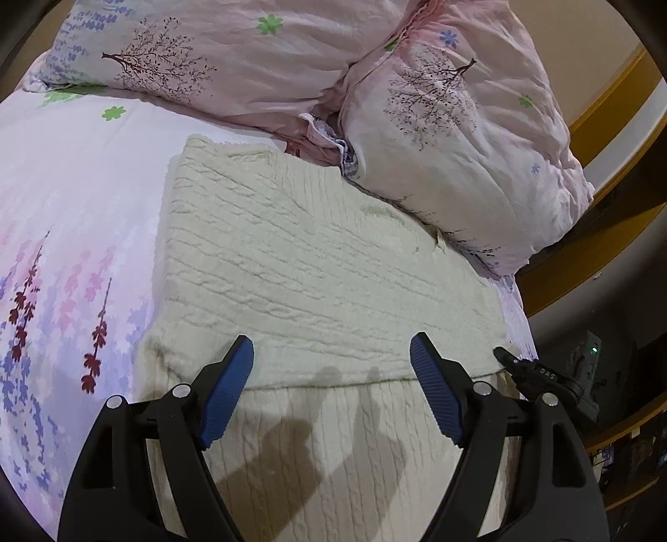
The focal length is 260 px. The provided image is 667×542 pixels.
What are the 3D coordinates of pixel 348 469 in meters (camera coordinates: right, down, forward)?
(0.010, 0.114, 0.115)

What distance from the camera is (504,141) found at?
25.7cm

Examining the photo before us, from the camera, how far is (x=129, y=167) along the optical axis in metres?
0.133

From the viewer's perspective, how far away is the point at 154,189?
0.142 m

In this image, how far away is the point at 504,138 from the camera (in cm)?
25.6

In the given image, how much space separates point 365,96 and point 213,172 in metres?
0.197

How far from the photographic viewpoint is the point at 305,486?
0.097 m

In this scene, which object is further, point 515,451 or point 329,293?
point 515,451

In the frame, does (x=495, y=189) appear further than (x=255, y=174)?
Yes

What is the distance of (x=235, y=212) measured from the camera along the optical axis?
16.6 cm

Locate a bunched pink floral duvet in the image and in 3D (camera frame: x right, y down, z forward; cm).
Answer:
(459, 109), at (14.8, -18.8, 22.8)

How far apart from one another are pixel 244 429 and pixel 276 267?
101 mm

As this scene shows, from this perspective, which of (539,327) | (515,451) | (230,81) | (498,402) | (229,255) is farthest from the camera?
(539,327)

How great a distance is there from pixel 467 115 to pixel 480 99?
0.138ft

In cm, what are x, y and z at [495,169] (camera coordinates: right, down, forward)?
(22.1, -13.7, 27.7)

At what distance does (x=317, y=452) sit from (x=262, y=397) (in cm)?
4.4

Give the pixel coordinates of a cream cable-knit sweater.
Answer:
(300, 267)

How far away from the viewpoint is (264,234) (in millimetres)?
174

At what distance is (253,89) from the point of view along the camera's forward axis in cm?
19.6
